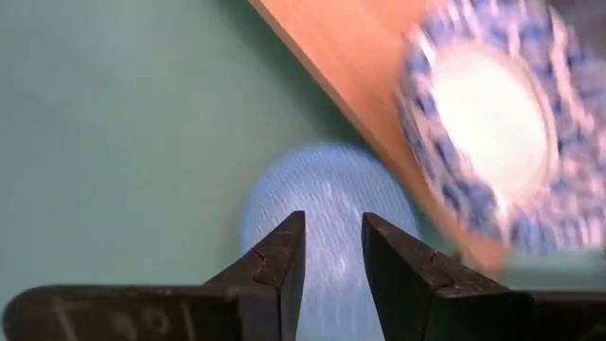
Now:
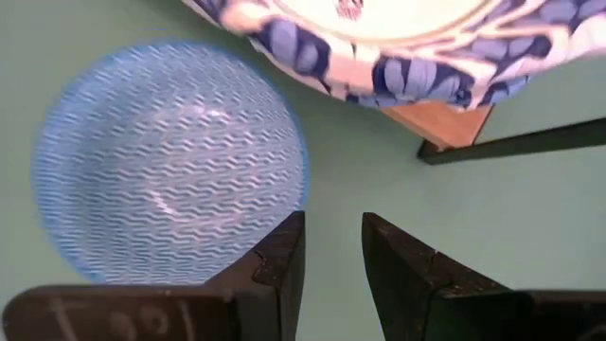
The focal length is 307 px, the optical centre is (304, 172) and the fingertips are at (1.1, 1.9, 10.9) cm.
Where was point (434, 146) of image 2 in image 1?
[465, 257]
